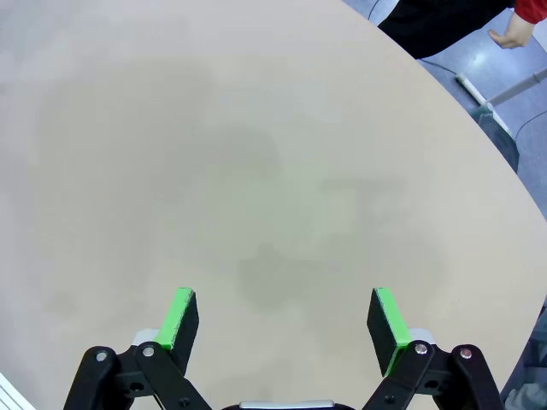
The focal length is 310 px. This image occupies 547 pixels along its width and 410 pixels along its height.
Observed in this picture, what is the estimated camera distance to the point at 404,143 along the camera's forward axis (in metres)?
0.307

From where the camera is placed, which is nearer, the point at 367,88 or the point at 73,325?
the point at 73,325

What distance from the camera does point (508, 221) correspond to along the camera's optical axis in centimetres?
32.7

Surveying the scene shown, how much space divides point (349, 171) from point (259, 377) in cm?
21.2

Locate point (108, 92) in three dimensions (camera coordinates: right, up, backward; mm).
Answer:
(-164, 119, -258)

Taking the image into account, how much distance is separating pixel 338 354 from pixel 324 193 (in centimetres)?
15.4

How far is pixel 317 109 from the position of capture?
0.293 m

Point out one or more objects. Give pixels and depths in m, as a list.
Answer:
- counter [214,128]: 0.273 m

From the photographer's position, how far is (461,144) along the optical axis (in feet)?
1.062

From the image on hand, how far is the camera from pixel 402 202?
29.8 cm

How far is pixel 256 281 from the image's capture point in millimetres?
264

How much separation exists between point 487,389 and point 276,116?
26.9cm

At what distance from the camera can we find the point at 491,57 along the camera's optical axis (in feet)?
5.119

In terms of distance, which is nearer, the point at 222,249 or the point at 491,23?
the point at 222,249

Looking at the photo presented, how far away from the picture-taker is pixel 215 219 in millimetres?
264

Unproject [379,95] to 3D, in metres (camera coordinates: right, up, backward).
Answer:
(0.115, 0.130, -0.309)

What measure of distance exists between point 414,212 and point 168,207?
0.792ft

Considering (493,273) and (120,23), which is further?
(493,273)
